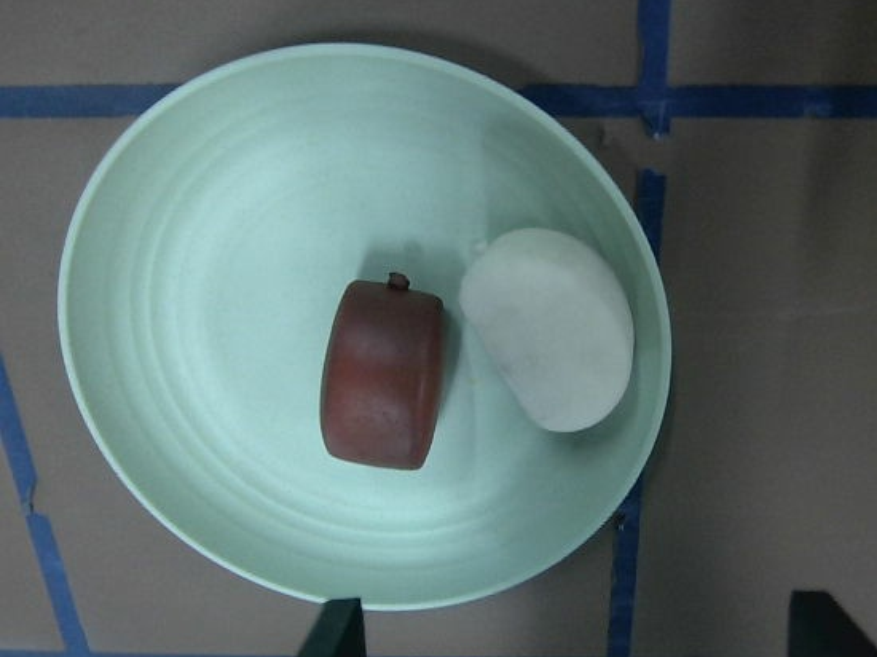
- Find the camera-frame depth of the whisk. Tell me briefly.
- I don't see the whisk anywhere in the frame.
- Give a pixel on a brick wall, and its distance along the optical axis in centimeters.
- There isn't a brick wall in this view.
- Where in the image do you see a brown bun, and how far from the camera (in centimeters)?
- (383, 373), 22.6 centimeters
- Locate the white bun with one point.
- (552, 330)
